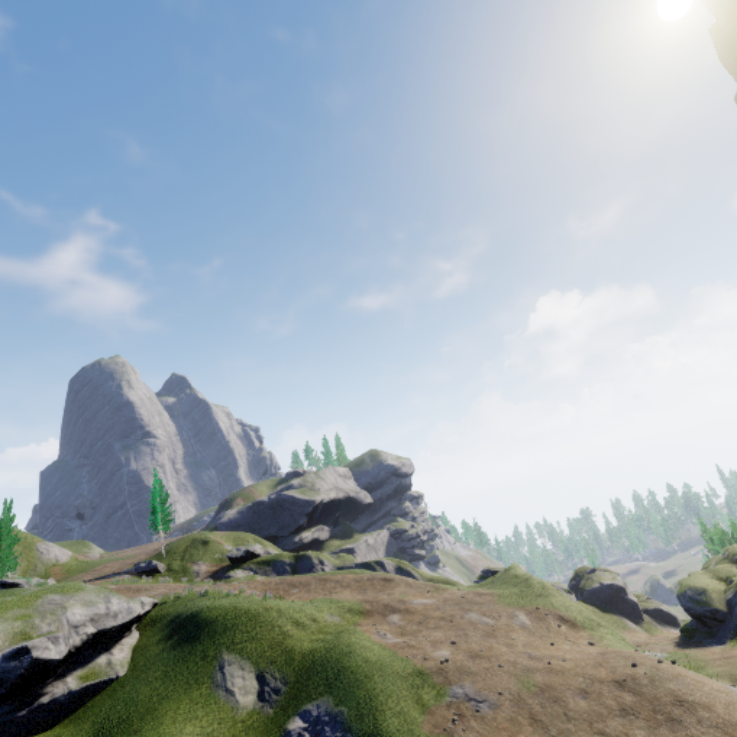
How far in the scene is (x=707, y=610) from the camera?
1254 inches

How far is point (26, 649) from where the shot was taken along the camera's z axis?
2526cm

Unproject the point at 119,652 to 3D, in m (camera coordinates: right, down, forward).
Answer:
(-15.43, 17.51, 31.12)

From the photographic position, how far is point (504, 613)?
95.1ft

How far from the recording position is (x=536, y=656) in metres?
23.5

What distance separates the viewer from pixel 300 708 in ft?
80.0

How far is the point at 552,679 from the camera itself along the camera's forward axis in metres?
21.0

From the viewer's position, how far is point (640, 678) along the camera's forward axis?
19446 mm

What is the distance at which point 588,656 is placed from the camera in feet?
73.1

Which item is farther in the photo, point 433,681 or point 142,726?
point 142,726

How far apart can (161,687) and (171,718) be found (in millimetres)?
2724

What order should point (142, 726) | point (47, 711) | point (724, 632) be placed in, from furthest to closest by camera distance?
point (724, 632) > point (47, 711) > point (142, 726)

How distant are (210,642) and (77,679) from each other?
7.32 meters

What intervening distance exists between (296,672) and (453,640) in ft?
28.9

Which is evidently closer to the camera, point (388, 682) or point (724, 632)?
point (388, 682)

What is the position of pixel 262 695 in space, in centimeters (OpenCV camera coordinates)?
(-542, 1695, 2595)

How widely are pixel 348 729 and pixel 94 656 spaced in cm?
1808

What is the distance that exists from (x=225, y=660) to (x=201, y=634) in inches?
107

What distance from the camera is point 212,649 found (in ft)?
93.6

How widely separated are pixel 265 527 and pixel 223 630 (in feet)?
142

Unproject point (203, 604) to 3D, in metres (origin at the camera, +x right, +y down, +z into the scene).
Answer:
(-10.96, 15.63, 32.98)

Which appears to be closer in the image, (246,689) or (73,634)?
(246,689)

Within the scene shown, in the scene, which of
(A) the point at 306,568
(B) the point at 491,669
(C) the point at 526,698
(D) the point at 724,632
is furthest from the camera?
(A) the point at 306,568
